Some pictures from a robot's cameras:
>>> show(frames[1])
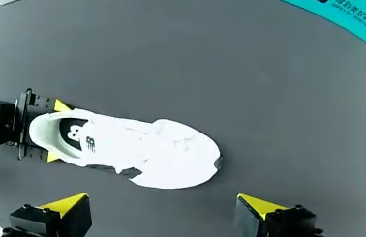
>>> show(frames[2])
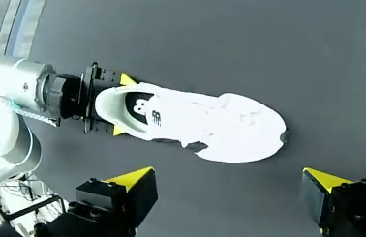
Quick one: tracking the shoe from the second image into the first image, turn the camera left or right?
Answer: Left.
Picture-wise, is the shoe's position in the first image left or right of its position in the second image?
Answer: Left.
